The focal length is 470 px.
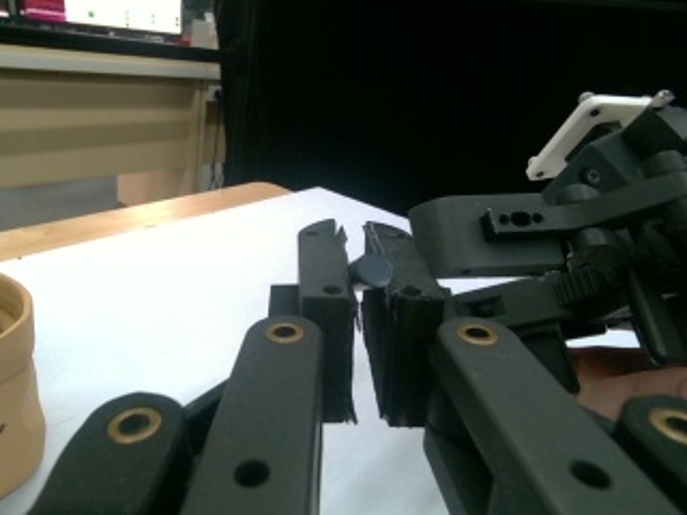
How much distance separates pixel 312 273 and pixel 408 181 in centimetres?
119.2

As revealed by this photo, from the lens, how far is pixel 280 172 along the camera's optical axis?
152.4 centimetres

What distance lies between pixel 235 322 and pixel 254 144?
125.0 centimetres

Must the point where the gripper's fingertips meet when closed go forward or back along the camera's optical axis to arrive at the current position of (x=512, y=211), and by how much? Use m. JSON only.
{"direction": "forward", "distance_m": 0.024}

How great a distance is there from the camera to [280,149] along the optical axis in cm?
150.8

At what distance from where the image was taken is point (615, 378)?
6.90 inches

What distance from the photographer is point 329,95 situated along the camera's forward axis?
1358 mm

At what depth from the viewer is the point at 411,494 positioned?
0.22 metres

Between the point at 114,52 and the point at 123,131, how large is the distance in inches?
13.87

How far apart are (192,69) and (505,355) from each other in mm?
1706

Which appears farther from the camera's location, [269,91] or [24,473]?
[269,91]

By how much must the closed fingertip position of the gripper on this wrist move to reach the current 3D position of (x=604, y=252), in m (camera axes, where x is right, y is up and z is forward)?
(0.074, 0.009, 0.024)

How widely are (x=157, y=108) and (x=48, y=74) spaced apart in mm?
387

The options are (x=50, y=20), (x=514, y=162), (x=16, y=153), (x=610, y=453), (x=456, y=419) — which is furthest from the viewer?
(x=50, y=20)

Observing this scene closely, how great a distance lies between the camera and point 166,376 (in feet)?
0.85

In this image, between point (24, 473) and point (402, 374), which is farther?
point (24, 473)

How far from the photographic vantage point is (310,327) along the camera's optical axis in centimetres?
7.6

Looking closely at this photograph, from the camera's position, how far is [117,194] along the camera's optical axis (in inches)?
88.67

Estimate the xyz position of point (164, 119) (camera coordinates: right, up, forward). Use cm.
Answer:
(-66.6, 51.4, 167.6)

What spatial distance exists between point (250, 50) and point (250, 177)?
0.38 m

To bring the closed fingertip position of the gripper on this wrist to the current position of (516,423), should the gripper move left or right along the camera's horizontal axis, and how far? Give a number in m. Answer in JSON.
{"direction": "right", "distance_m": 0.021}

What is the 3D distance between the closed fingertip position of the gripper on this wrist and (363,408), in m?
0.17

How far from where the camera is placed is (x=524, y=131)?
1049mm

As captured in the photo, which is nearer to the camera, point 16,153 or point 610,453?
point 610,453

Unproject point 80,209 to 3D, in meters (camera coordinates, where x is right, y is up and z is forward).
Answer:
(-1.204, 0.222, 2.033)

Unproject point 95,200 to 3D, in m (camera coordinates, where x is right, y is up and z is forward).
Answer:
(-1.201, 0.276, 2.157)

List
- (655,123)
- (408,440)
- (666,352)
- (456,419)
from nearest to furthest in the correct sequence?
(456,419), (666,352), (655,123), (408,440)
